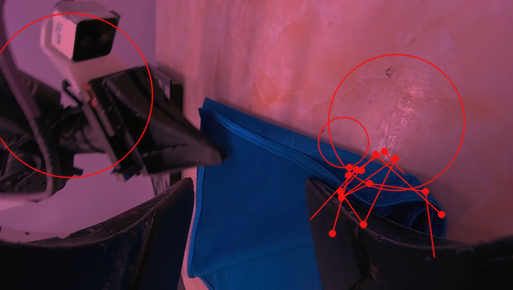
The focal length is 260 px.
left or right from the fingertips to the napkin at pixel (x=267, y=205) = right
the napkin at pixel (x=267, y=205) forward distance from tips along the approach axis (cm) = 1
